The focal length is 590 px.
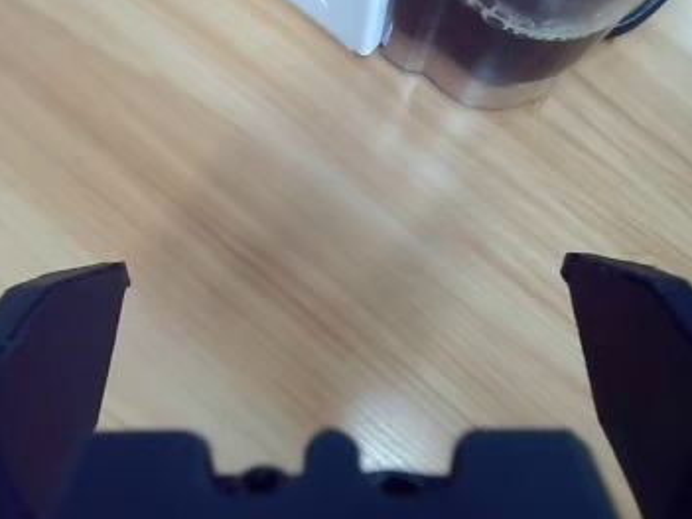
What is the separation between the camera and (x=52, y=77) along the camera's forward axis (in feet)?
0.766

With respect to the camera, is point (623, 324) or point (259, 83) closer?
point (623, 324)

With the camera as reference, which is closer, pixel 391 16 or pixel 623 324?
pixel 623 324

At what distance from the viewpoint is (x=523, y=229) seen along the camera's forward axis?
237 millimetres

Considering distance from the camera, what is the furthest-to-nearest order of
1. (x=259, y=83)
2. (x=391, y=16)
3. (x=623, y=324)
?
(x=259, y=83) > (x=391, y=16) > (x=623, y=324)

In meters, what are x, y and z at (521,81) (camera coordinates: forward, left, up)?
(0.220, -0.064, 0.065)

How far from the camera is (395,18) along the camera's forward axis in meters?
0.217

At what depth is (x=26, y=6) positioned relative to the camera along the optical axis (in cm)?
23.7

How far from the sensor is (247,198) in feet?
0.760

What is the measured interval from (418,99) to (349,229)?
60 millimetres

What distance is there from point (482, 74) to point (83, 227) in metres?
0.161

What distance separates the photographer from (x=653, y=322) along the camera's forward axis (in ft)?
0.301

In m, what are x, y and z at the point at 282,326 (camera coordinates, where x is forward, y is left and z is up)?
(0.225, 0.024, -0.026)

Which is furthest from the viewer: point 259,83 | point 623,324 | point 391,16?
point 259,83

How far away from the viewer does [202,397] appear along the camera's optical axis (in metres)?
0.219

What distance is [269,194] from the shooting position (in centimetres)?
23.2

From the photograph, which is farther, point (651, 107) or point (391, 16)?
point (651, 107)

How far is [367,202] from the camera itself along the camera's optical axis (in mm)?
234

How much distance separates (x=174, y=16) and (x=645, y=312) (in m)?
0.215

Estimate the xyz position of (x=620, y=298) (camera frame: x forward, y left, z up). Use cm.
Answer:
(10.2, -4.7, -0.7)

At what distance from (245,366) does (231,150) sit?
0.085 meters

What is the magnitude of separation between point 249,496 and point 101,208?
20.0 cm

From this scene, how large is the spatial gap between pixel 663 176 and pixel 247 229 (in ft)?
0.556
